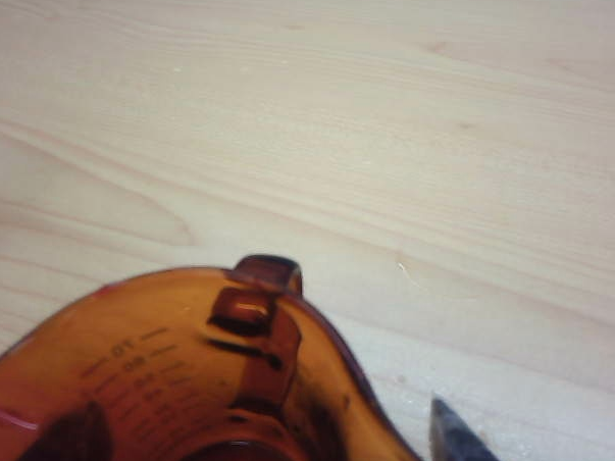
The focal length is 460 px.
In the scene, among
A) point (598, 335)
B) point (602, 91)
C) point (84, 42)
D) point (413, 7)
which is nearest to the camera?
point (598, 335)

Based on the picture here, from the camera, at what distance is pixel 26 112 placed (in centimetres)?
23.7

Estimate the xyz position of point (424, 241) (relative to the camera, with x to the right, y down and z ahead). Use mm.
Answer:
(43, 4, 170)

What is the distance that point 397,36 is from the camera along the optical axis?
0.292 m

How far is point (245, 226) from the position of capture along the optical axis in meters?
0.177

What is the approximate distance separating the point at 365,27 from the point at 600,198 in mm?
186

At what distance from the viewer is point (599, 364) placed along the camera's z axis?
0.441 ft

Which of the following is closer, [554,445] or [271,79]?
[554,445]

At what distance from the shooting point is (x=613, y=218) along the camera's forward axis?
0.576 feet

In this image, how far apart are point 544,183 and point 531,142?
0.029 m

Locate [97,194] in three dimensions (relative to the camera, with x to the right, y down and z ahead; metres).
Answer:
(-0.086, -0.015, 0.192)

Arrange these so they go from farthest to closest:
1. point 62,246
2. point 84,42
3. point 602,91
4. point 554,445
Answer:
1. point 84,42
2. point 602,91
3. point 62,246
4. point 554,445

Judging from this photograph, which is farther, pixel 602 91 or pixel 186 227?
pixel 602 91

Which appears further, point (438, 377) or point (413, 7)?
point (413, 7)

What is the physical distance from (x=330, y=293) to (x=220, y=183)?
7.3cm

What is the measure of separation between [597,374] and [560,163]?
10.1cm

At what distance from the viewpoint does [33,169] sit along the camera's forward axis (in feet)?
0.671

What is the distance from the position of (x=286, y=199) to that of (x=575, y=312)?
0.109 m

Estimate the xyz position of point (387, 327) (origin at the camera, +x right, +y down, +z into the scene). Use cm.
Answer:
(2.5, 3.0, 14.5)

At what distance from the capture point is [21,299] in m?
0.155

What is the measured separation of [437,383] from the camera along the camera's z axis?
13.2cm

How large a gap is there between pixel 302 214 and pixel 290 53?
0.458 feet

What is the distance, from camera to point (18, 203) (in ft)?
0.620
